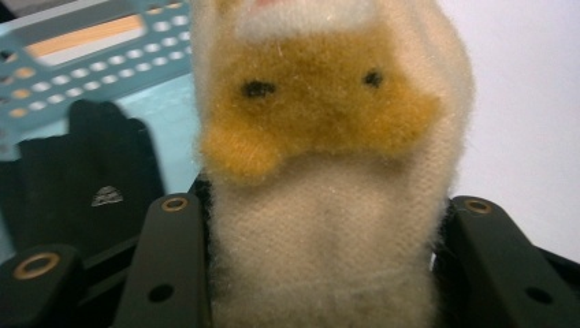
(1) How much extra distance from the camera does the black glove near (84, 182) have compared with the fuzzy cream-and-tan glove near (322, 156)? Use centimetres.
Solution: 14.3 centimeters
(2) What is the distance between the camera and the spot at (319, 174)? Use centimetres.
Solution: 6.9 centimeters
(3) Say the depth of the spot at (546, 231). Use centimetres.
Solution: 22.7 centimeters
(4) what's the real distance the fuzzy cream-and-tan glove near (322, 156) to the spot at (12, 224)
Use centimetres.
Solution: 24.8 centimeters
(5) Quick one: depth of the spot at (36, 152)? Use centimetres.
Solution: 22.0 centimeters
(6) Judging from the image, how far is the black glove near (84, 182) from the spot at (292, 279)? Use centimetres.
Solution: 20.6 centimeters
(7) What's farther from the viewpoint: the spot at (292, 279) or the spot at (162, 34)?
Solution: the spot at (162, 34)
